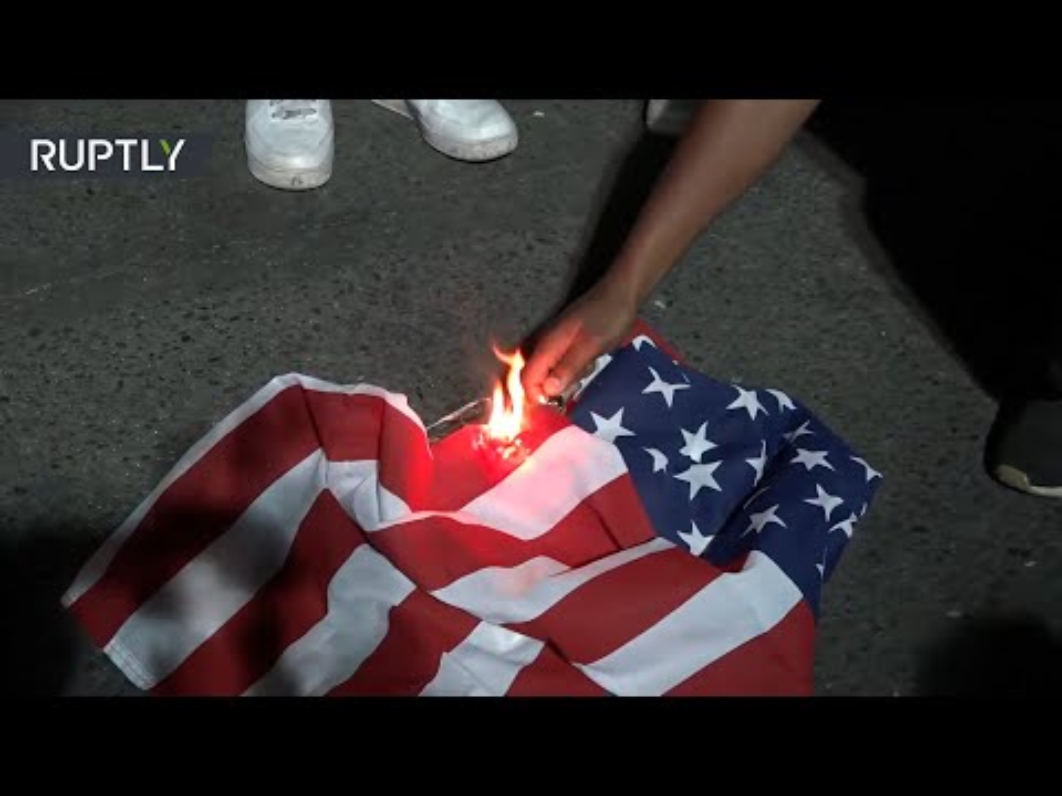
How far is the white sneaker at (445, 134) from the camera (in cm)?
284.4
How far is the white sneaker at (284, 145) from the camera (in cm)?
276.2
